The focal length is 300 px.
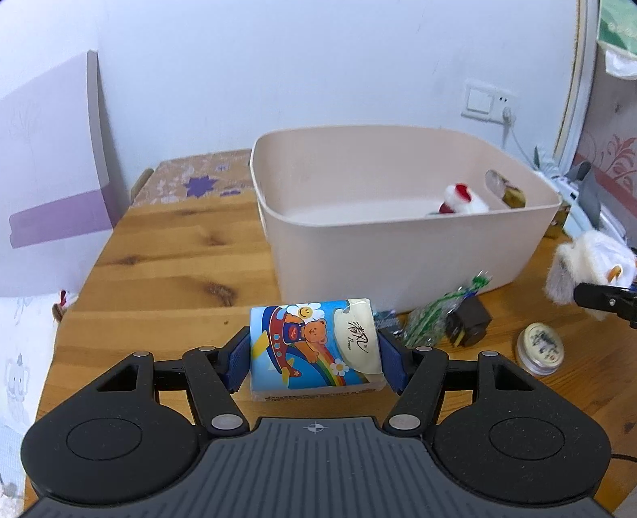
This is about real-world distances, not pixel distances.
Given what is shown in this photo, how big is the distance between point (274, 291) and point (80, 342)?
0.221 meters

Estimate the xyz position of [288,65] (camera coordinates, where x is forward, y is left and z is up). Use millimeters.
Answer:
(492, 57, 372)

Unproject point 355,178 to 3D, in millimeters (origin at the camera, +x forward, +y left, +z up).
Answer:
(380, -48, 104)

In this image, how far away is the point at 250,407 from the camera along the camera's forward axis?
20.2 cm

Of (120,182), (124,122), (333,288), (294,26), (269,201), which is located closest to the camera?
(333,288)

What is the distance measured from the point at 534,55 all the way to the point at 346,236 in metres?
0.796

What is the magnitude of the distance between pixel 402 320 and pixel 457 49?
23.86 inches

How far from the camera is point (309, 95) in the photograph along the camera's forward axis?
54.0 cm

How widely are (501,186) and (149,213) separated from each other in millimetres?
500

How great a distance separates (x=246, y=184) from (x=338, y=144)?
0.188m

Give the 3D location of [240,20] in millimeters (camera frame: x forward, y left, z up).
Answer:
(415, 142, 442)

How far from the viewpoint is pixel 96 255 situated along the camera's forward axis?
21.28 inches

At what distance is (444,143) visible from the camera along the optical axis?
0.370 meters

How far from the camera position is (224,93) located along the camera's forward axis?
508 mm

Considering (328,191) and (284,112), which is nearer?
(328,191)

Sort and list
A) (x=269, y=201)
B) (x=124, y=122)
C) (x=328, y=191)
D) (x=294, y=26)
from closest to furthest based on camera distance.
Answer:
(x=269, y=201)
(x=328, y=191)
(x=294, y=26)
(x=124, y=122)

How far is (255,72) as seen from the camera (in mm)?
492

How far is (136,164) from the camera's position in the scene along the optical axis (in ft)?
1.842

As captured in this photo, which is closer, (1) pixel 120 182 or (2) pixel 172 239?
(2) pixel 172 239

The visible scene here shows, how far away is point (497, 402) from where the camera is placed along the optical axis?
0.198ft

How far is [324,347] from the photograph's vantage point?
0.134m

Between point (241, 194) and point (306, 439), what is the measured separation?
0.426 metres

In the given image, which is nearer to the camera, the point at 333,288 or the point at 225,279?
the point at 333,288
